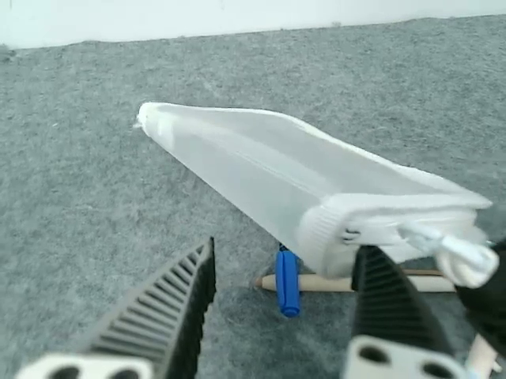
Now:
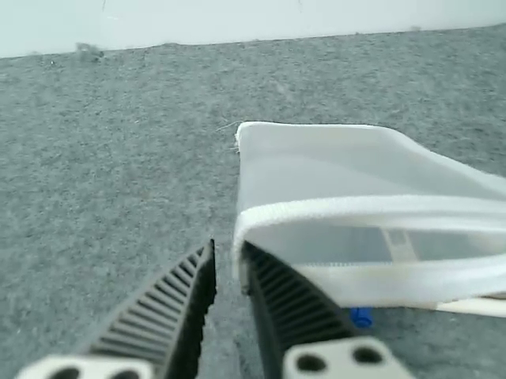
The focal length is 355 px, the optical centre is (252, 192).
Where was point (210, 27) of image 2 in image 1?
[132, 23]
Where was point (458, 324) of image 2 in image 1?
hidden
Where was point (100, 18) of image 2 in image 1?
[10, 16]
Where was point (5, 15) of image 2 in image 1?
out of view
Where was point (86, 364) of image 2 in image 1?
on the gripper
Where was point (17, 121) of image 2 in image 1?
out of view
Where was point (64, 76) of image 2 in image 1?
out of view
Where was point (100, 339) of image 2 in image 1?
on the gripper
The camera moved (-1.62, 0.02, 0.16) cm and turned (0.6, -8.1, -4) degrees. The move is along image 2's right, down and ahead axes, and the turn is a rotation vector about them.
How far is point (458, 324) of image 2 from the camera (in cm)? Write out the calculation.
In image 1: hidden, so can't triangulate
Estimated depth: about 20.8 cm
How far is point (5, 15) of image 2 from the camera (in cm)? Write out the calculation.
In image 1: out of view, so can't triangulate
Estimated depth: about 43.5 cm
